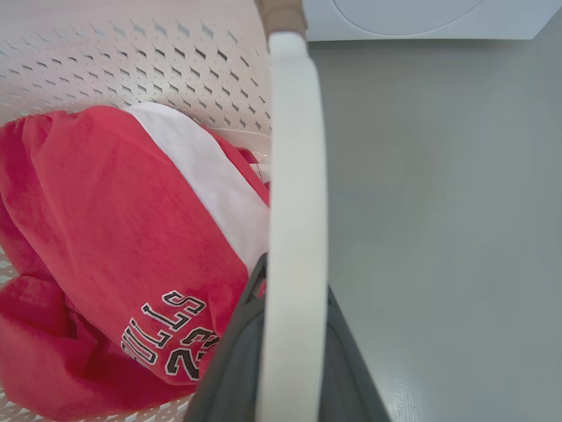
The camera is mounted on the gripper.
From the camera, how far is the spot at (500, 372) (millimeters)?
174 mm.

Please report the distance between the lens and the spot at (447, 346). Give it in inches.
That's 7.3 in.

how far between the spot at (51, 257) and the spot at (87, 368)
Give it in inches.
About 2.7 in.

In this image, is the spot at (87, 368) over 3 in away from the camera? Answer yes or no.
Yes

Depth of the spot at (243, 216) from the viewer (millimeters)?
Looks like 158 mm.

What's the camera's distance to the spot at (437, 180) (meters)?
Close to 0.200 m.

